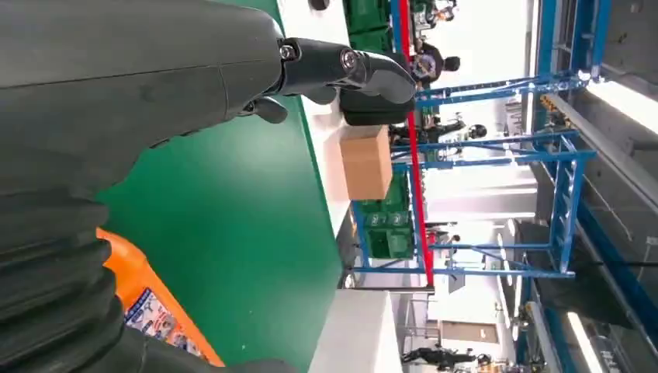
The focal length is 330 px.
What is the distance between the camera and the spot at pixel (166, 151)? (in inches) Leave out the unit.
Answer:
15.3
